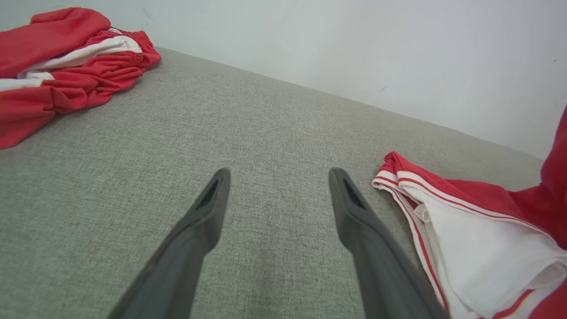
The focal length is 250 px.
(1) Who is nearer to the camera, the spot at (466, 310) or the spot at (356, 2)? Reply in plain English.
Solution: Comparing the spot at (466, 310) and the spot at (356, 2), the smaller distance from the camera belongs to the spot at (466, 310).
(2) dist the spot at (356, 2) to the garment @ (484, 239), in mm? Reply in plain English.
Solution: Going straight from the spot at (356, 2) to the garment @ (484, 239) covers 484mm.
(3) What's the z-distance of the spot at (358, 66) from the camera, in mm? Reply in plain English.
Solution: The camera's distance to the spot at (358, 66) comes out to 567mm.
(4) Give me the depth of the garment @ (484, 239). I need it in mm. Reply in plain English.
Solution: Looking through the camera, the garment @ (484, 239) is about 199mm away.
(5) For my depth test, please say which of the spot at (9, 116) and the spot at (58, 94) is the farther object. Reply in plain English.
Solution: Measured from the camera, the farther of the spot at (9, 116) and the spot at (58, 94) is the spot at (58, 94).
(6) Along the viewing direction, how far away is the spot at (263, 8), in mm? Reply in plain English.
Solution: The depth of the spot at (263, 8) is 495mm.
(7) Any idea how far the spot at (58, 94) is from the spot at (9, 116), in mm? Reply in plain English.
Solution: The 3D distance between the spot at (58, 94) and the spot at (9, 116) comes to 34mm.
